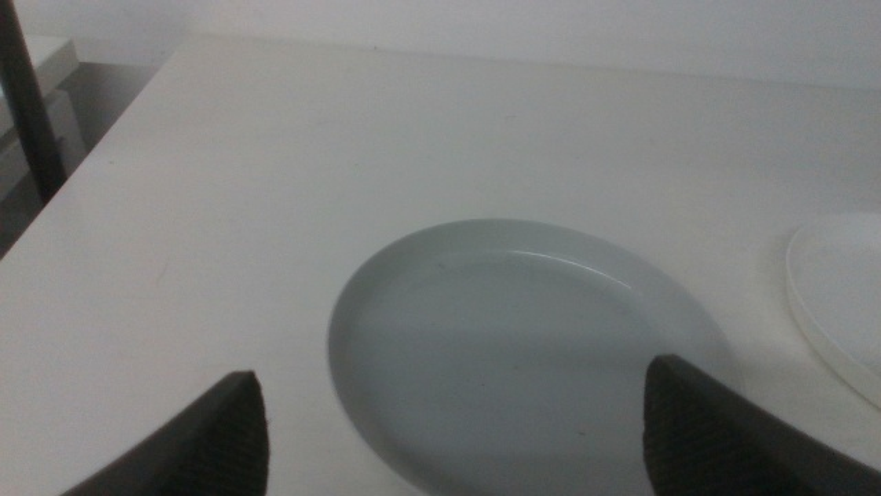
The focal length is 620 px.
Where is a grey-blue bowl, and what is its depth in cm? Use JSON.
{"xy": [530, 352], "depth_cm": 29.7}
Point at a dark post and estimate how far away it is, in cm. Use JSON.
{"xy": [30, 104], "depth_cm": 37.5}
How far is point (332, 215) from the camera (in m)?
0.376
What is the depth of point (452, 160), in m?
0.442
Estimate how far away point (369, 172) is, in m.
0.419
